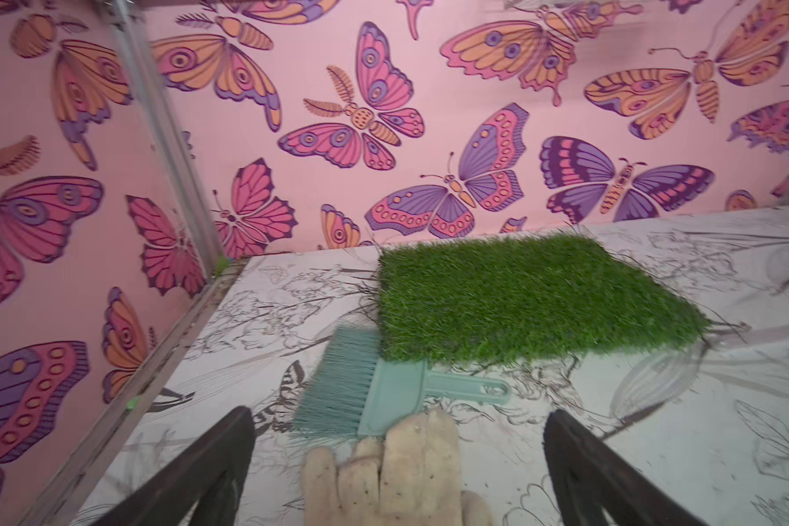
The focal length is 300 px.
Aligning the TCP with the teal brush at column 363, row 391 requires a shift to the left.
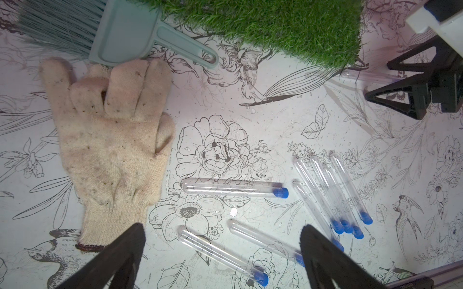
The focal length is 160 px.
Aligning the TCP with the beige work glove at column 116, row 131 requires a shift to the left.
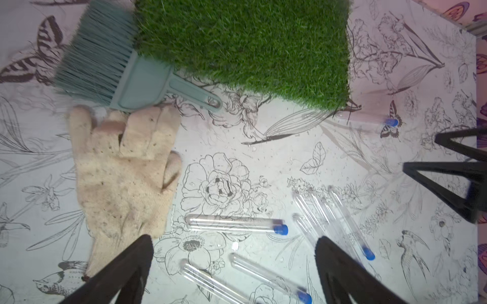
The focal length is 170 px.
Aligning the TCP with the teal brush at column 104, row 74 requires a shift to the left.
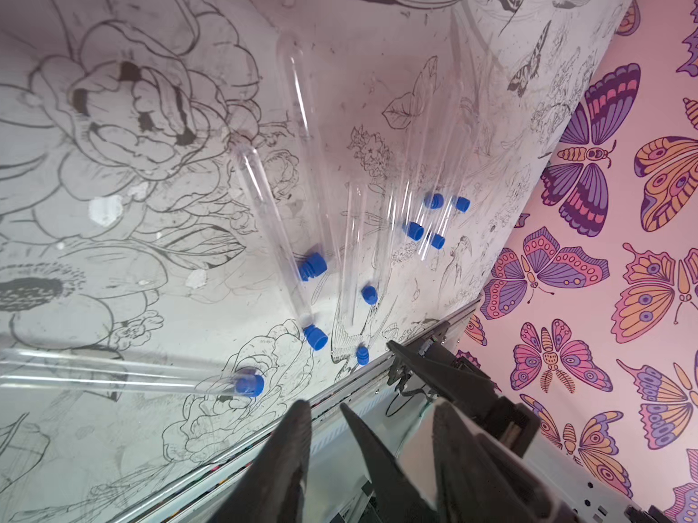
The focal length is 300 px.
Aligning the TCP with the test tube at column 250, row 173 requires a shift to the left.
